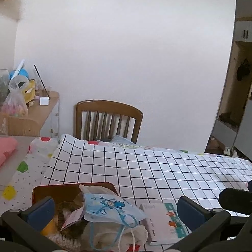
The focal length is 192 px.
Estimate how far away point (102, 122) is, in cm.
135.0
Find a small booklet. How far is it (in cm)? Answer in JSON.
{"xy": [163, 219], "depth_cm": 40.5}
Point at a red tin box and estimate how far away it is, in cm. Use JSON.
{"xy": [36, 190], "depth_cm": 38.2}
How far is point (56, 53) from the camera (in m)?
1.115
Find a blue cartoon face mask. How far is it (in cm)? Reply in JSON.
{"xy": [110, 208], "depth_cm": 32.9}
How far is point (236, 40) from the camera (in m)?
2.344
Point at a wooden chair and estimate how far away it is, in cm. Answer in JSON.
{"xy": [108, 120], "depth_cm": 134.0}
